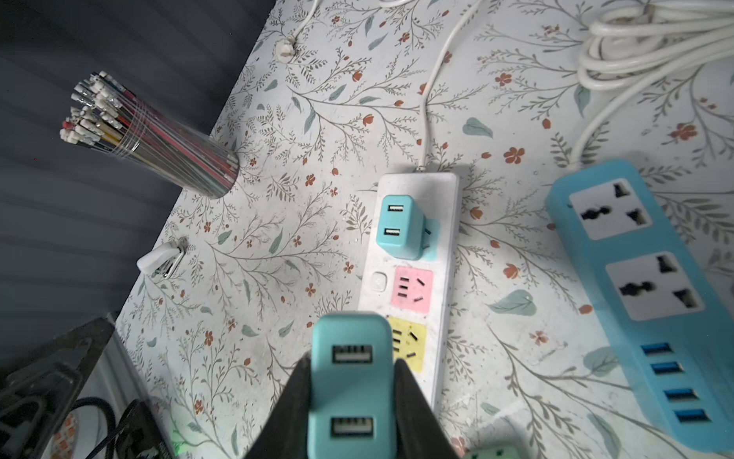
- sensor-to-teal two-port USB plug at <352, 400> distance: 3.1 inches
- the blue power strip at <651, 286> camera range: 6.8 inches
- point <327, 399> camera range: 3.1 inches
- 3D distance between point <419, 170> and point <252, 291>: 10.2 inches
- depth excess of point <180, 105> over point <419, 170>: 7.7 inches
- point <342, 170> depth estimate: 13.2 inches
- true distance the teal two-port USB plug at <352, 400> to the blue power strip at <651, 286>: 8.0 inches
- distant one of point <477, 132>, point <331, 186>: point <331, 186>
